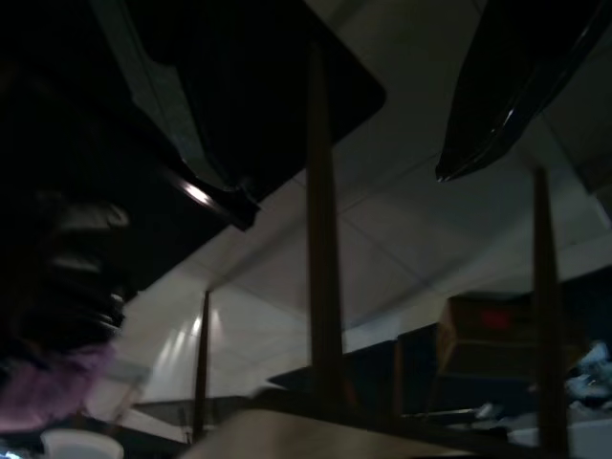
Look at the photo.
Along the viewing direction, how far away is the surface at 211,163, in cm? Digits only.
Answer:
9.5
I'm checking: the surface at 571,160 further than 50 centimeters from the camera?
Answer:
yes
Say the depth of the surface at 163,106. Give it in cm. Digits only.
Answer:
7.4
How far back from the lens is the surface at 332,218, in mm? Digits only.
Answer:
580
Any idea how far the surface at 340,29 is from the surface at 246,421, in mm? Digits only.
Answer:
737
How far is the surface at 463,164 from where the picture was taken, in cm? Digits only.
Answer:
10.0
